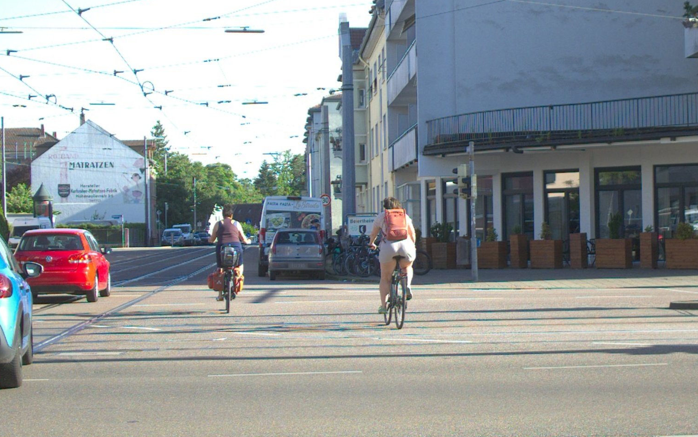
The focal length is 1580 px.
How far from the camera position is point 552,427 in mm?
11137

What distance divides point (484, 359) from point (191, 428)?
5.58 m

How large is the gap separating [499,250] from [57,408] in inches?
1414

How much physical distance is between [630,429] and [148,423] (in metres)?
3.51

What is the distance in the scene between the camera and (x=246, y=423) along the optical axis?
11.6 m

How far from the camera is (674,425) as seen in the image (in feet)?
36.8

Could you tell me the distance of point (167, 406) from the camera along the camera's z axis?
498 inches

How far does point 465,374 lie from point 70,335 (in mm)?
7743

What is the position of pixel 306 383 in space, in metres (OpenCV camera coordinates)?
(-0.38, 1.48, 14.29)

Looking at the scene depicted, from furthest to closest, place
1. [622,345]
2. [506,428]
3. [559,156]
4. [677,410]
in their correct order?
[559,156], [622,345], [677,410], [506,428]

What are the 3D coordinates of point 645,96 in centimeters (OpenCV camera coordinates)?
(979, -401, 5222)

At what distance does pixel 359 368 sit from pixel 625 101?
1502 inches

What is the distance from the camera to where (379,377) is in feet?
48.4

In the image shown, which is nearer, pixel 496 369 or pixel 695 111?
pixel 496 369

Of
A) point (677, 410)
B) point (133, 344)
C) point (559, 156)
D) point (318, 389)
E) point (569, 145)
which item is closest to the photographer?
point (677, 410)

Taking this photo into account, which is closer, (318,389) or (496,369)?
(318,389)

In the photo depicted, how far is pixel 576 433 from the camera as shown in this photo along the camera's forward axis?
35.4ft

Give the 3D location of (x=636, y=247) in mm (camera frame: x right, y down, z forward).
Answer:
(7983, 792, 43822)

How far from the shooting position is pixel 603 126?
171 ft

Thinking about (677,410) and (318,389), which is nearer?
(677,410)

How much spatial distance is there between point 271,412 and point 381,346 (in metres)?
6.11

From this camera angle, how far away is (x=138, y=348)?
60.4 ft

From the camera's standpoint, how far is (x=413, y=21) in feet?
206
